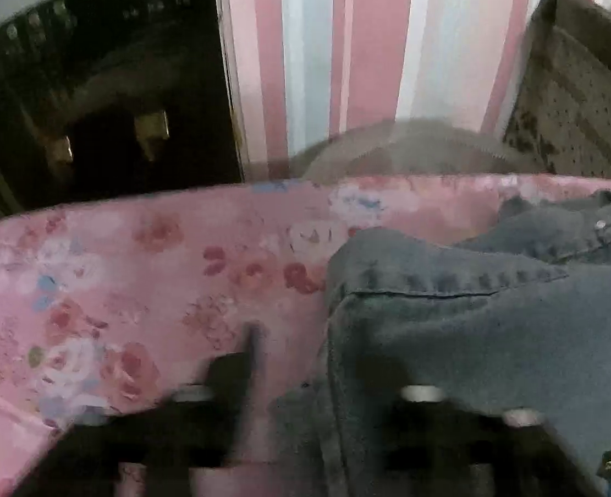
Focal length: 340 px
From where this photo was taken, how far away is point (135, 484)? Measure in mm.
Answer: 109 millimetres.
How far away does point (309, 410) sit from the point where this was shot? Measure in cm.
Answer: 13.7 centimetres.
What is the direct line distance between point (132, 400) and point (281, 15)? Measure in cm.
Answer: 60.1 centimetres.
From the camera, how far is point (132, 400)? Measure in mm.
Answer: 139 millimetres.
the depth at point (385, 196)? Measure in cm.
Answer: 23.0 centimetres.
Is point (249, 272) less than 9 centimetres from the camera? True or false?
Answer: False.
